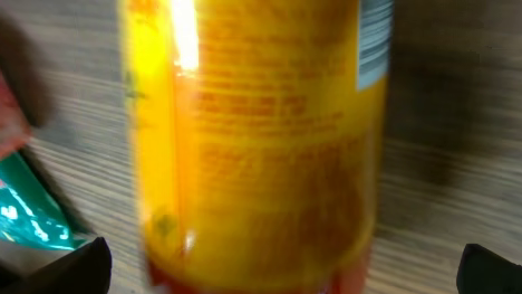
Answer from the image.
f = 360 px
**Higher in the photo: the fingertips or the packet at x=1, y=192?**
the packet at x=1, y=192

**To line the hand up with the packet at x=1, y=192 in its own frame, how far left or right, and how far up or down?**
0.177 metres to the left / 0.058 metres down

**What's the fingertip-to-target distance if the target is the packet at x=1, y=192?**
0.217 metres

